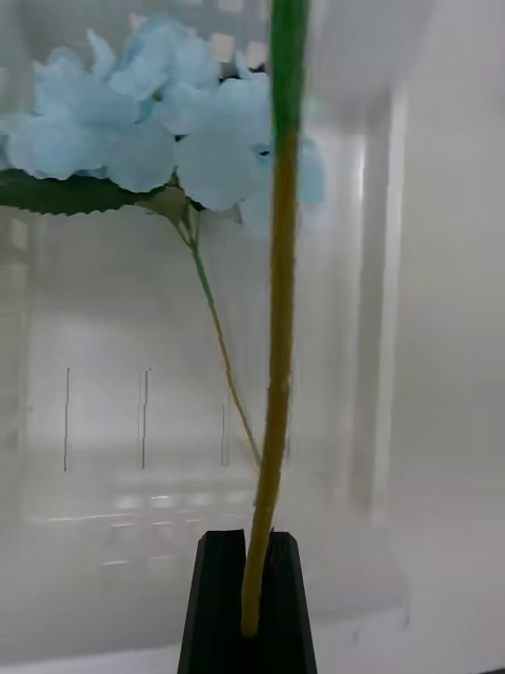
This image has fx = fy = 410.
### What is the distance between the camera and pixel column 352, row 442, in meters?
Maybe 0.332 m.

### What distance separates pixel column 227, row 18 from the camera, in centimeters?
Depth: 24.6 cm.

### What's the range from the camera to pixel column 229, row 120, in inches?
It's roughly 8.0 in from the lens.

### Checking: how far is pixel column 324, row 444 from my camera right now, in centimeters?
32.8 cm or so.

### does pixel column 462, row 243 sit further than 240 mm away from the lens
Yes.

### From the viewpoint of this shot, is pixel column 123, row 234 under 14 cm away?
No.

